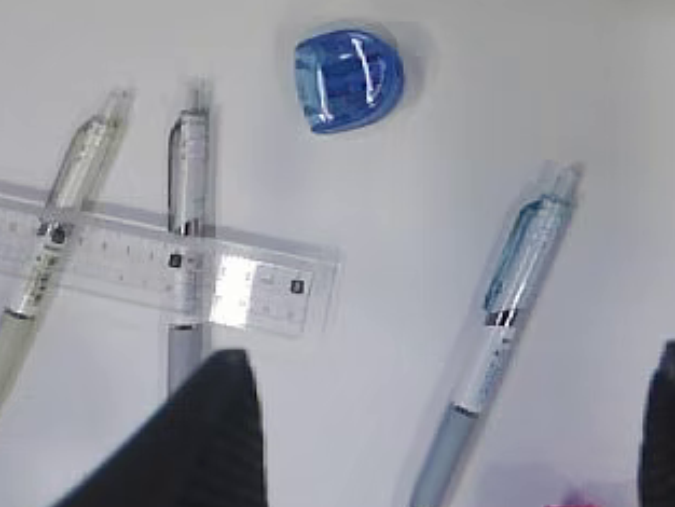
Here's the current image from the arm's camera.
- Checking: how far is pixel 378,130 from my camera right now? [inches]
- ~16.1 in
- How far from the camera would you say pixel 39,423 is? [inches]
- ~17.8 in
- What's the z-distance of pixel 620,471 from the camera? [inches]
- ~15.0 in
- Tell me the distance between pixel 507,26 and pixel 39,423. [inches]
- ~9.6 in
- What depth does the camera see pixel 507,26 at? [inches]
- ~15.5 in
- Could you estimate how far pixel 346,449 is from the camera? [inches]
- ~16.3 in
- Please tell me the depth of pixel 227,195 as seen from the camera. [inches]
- ~16.8 in
